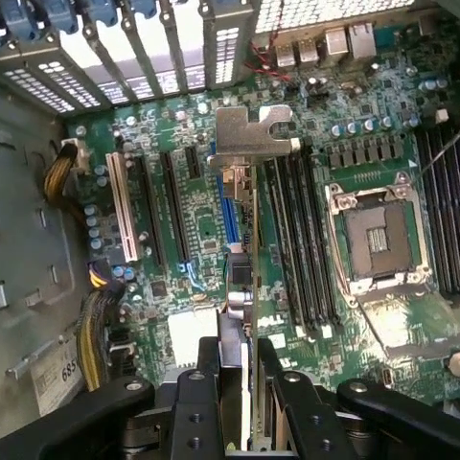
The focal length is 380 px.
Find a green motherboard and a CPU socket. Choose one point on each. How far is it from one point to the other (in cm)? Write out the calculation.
Green motherboard: pixel (385, 101), depth ≈ 30.0 cm
CPU socket: pixel (377, 235), depth ≈ 30.4 cm
Gap across the image ≈ 10.8 cm
Depth gap = 30.4 - 30.0 = 0.4 cm
Distance = √(gap across the image² + depth gap²) = √(10.8² + 0.4²) = 10.8 cm
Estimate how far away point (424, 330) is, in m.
0.307
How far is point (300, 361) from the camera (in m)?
0.310
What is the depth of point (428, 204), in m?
0.299
